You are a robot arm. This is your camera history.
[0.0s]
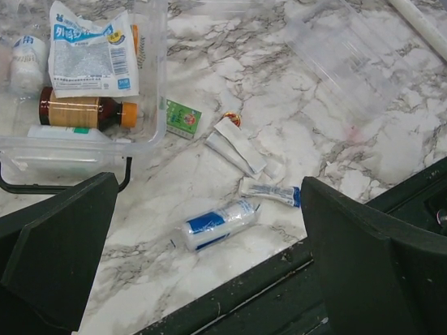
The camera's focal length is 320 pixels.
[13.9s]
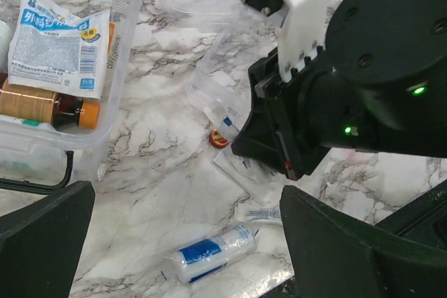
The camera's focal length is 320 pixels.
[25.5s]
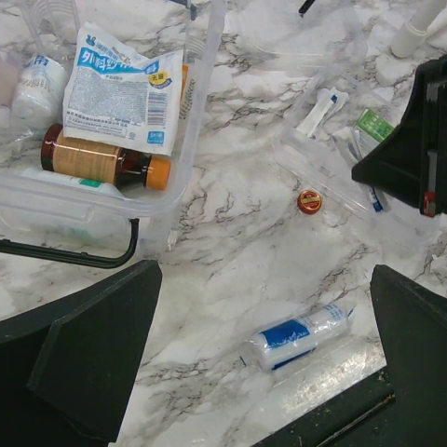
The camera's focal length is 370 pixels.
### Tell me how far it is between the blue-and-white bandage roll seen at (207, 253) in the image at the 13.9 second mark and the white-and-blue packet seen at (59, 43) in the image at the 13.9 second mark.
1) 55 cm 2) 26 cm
2)

